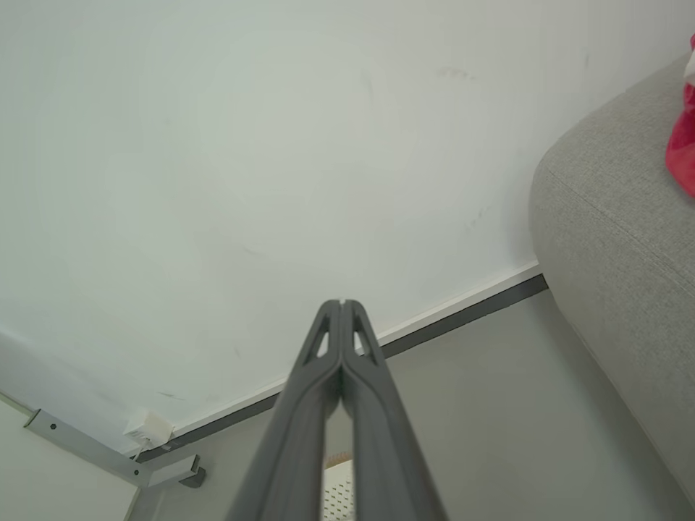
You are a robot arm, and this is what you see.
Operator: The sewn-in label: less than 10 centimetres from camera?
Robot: No sewn-in label visible.
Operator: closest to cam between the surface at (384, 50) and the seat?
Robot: The seat.
